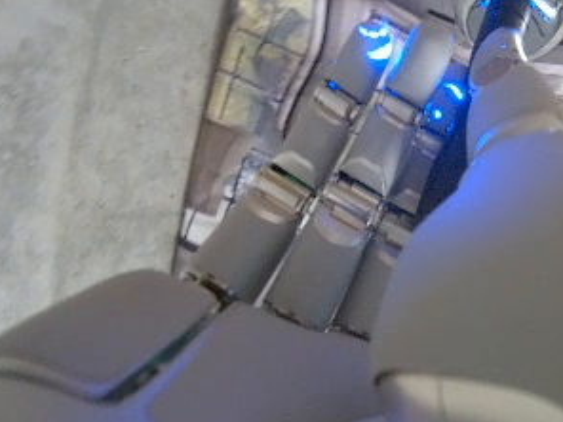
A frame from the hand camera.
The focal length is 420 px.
pixel (168,168) distance from lens	68.5 cm
pixel (48,50) observed depth	48.6 cm
pixel (115,124) depth	58.1 cm
pixel (183,183) depth	72.8 cm
Euclidean distance pixel (151,217) to pixel (63,101)	20.5 cm
